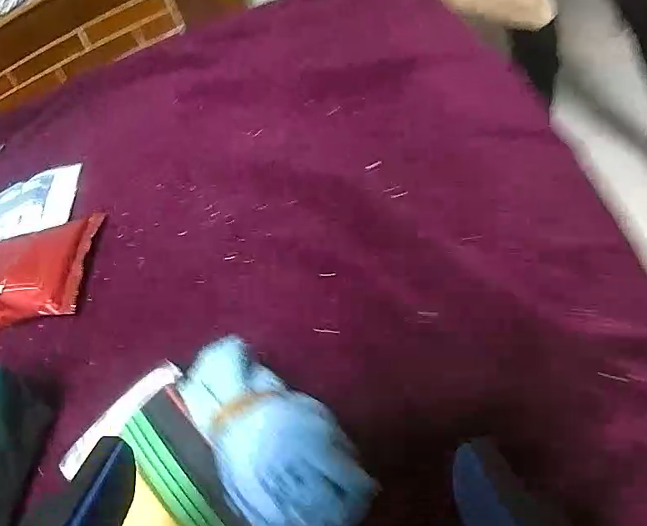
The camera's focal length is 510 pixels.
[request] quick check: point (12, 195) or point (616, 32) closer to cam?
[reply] point (12, 195)
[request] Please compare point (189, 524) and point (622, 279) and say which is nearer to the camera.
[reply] point (189, 524)
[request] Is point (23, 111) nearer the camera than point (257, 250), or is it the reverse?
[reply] point (257, 250)
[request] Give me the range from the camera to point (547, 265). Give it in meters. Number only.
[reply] 0.20
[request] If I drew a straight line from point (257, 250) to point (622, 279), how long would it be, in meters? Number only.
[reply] 0.17
